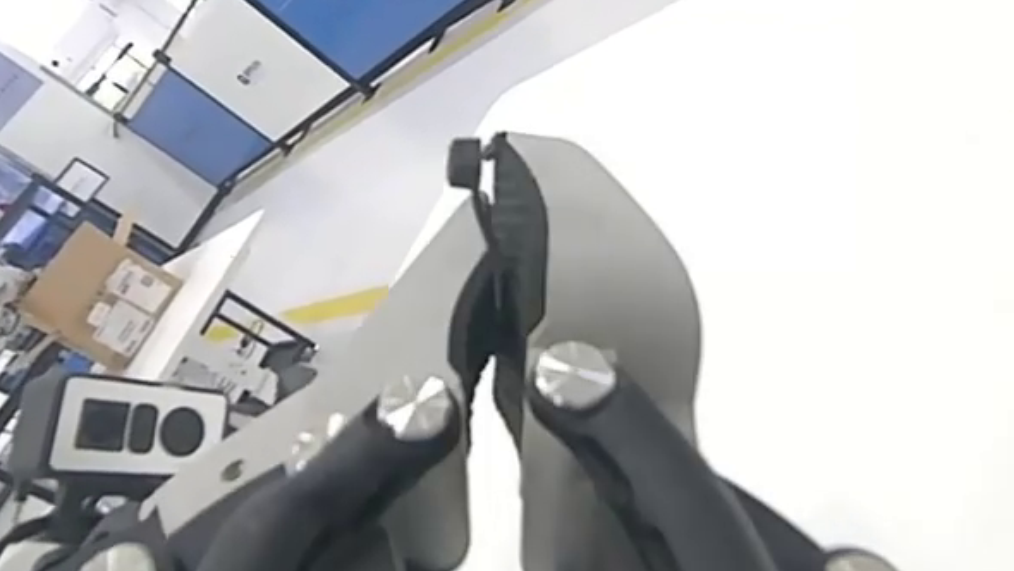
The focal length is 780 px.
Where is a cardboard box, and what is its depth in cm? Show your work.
Pixel: (97, 298)
Edges: (66, 345), (130, 249)
Size in pixels = sqrt((130 - 66)^2 + (345 - 249)^2) = 115 px
Actual size: about 21.5 cm
Distance from the camera = focal length * actual size / size in pixels = 780 * 21.5 / 115 = 145.8 cm
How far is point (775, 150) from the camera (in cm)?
40.6
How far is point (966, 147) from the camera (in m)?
0.319
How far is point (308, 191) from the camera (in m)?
3.477
